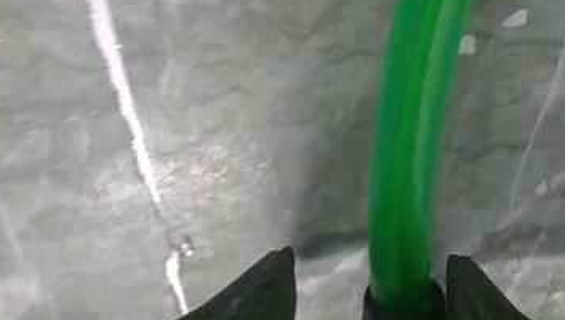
Q: the depth at pixel (325, 148)?
(1) 0.145 meters (2) 0.045 meters (3) 0.025 meters (4) 0.081 meters
A: 1
Q: What distance separates pixel (328, 160) from pixel (512, 93)?
(1) 0.058 meters (2) 0.040 meters
A: 2
Q: distance from camera to pixel (328, 160)?
(1) 0.060 meters (2) 0.147 meters (3) 0.094 meters
A: 2
Q: what depth is pixel (71, 261) at
(1) 0.170 meters (2) 0.078 meters
A: 1
Q: What distance is pixel (453, 197) from the camera at?
(1) 0.295 meters (2) 0.145 meters
A: 2
Q: how far pixel (453, 197) from pixel (325, 148)
(1) 0.014 meters (2) 0.029 meters
A: 2
